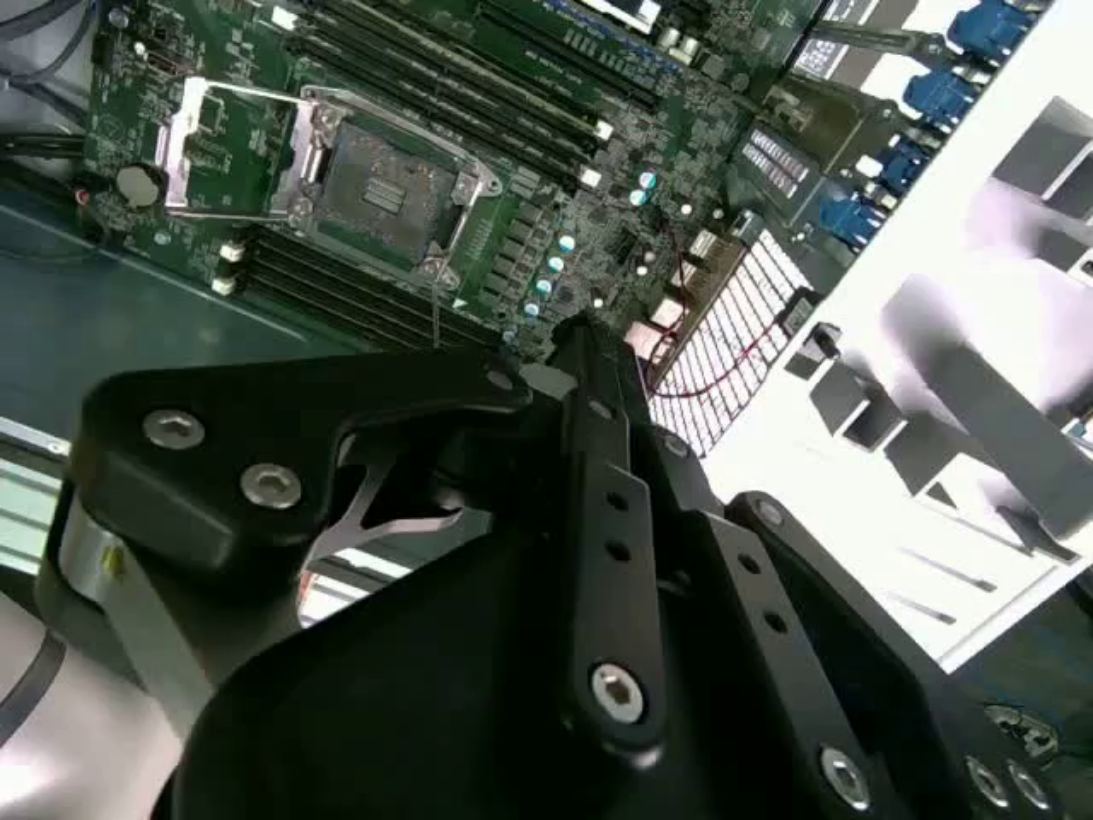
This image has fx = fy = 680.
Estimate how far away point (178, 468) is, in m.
0.071
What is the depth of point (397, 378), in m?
0.103
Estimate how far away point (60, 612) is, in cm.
8.0
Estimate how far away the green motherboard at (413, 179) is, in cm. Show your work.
Actual size ~ 31.7 cm
Edges: (89, 179), (724, 179)
Apparent size = 724 - 89 = 635 px
Depth = focal length * actual size / apparent size = 680 * 31.7 / 635 = 33.9 cm
